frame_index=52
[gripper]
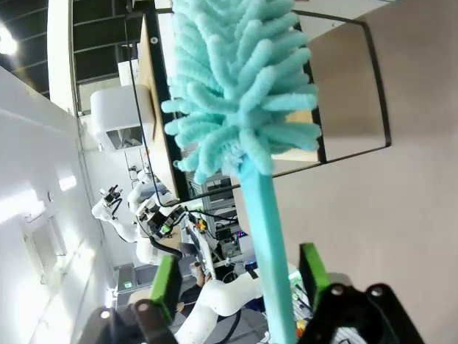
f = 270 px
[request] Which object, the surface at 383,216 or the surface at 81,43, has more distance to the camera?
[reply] The surface at 81,43.
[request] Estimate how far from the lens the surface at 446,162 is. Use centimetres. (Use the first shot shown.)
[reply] 28.1 cm.
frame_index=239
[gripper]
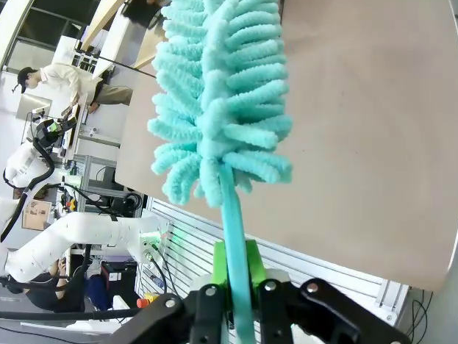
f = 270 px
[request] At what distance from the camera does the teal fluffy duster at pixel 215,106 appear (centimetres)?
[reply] 13.4 cm.
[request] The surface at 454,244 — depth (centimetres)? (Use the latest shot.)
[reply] 25.8 cm.
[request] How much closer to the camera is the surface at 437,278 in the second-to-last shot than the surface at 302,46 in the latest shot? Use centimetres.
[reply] 19.0 cm.
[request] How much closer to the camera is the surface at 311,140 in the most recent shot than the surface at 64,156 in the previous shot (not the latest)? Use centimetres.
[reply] 387.8 cm.
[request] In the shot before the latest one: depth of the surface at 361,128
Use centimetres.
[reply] 43.1 cm.
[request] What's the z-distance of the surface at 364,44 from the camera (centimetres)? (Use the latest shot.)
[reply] 39.9 cm.
